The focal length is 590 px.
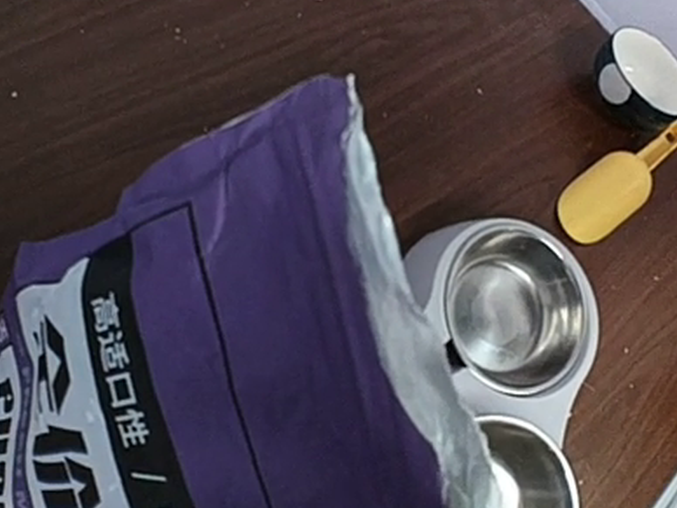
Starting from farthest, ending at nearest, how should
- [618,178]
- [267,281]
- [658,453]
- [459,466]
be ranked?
[618,178] > [658,453] > [267,281] > [459,466]

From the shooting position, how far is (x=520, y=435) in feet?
1.117

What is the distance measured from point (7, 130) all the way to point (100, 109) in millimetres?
73

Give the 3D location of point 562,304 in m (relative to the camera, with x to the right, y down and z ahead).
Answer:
(0.166, 0.038, 0.415)

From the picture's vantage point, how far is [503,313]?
42.1cm

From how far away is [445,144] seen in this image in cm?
48.4

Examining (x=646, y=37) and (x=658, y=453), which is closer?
(x=658, y=453)

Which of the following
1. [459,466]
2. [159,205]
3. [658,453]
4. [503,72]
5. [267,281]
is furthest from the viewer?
[503,72]

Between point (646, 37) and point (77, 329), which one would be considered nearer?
point (77, 329)

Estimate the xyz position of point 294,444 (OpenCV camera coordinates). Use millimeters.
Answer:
(-9, 36, 108)

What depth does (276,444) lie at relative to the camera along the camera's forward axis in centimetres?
11.0

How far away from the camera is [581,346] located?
0.395m

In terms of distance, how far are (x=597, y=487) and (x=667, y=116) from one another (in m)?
0.356

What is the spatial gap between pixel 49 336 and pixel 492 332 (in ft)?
1.088

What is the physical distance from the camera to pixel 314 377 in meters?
0.106

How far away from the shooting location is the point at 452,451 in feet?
0.302

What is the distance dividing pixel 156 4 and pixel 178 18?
0.026m

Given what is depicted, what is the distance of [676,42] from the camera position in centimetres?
61.1

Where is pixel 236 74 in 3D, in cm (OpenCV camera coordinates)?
(-8.2, -14.4, 45.2)

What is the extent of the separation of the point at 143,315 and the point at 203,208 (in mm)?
28

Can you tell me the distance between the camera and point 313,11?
49.7 centimetres

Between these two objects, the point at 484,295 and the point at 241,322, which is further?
the point at 484,295

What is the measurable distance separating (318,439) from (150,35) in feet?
1.400
